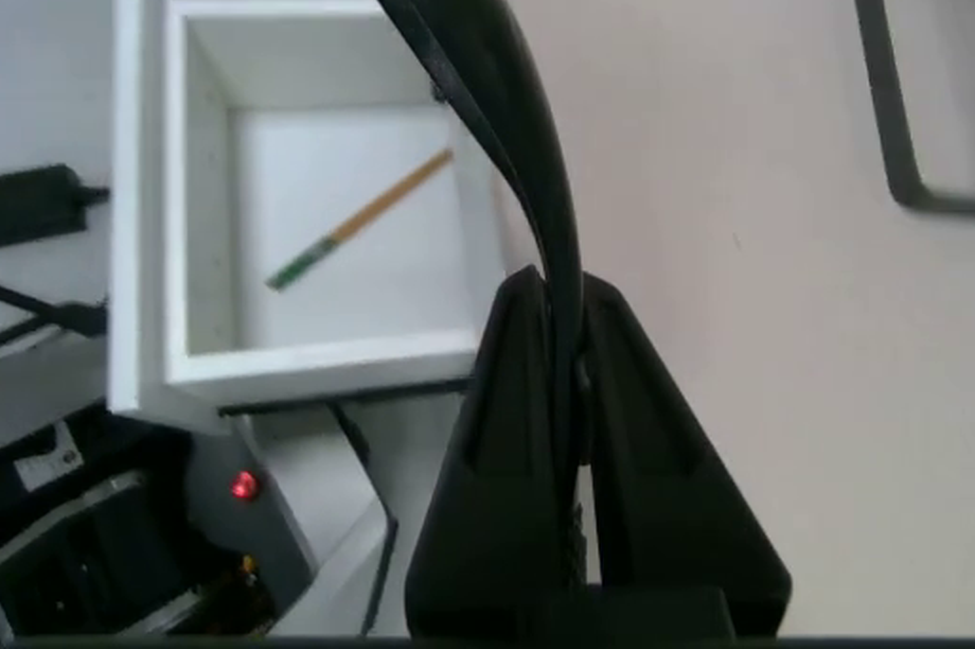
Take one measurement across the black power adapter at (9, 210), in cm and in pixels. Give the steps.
True size ≈ 10.5 cm
Edge pixels: (3, 174), (15, 243)
Size in pixels = sqrt((15 - 3)^2 + (243 - 174)^2) = 70 px
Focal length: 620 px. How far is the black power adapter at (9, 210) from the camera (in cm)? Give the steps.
Distance = focal length * true size / size in pixels = 620 * 10.5 / 70 = 93.0 cm
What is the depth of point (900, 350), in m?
0.211
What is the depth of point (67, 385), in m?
0.665
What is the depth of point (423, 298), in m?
0.607
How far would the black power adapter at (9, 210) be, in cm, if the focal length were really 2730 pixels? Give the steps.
Distance = focal length * true size / size in pixels = 2730 * 10.5 / 70 = 409.5 cm
